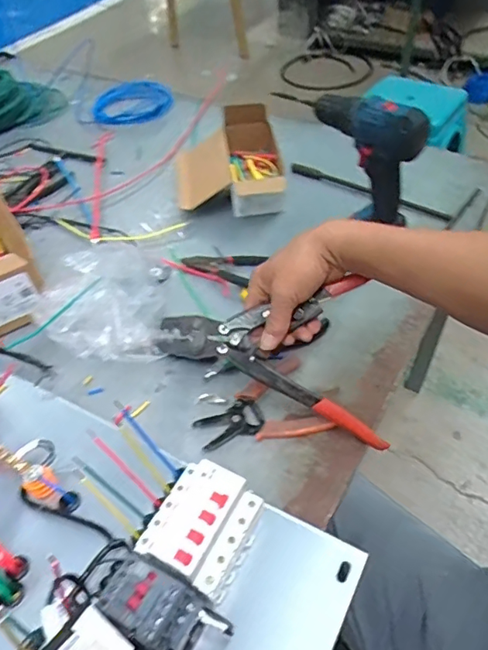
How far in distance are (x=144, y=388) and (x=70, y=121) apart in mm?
737

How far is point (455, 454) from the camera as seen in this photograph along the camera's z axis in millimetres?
1206

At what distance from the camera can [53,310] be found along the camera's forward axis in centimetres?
65.6

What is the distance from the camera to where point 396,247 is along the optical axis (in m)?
0.467

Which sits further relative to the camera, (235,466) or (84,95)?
(84,95)

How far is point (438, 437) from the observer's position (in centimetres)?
123.7

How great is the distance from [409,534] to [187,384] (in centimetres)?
29.6

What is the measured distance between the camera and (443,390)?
1.310m

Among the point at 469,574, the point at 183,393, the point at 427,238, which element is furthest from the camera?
the point at 183,393

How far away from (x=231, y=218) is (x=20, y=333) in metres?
0.363

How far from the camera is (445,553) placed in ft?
1.753

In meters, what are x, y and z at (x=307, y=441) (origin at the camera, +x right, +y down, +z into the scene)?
(0.068, 0.126, 0.557)

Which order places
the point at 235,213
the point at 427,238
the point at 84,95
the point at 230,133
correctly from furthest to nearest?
the point at 84,95 → the point at 230,133 → the point at 235,213 → the point at 427,238

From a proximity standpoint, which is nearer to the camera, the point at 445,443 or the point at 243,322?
the point at 243,322

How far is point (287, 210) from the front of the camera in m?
0.855

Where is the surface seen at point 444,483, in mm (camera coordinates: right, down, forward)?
(447, 354, 1150)

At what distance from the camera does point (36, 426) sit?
57.4 cm

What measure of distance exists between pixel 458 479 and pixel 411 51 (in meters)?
2.130

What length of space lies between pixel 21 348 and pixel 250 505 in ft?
1.149

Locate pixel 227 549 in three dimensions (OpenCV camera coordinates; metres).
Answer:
(-0.014, 0.188, 0.432)

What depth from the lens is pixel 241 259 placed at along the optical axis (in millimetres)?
747

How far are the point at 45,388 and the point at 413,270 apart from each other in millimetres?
429

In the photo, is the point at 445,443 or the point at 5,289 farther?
the point at 445,443
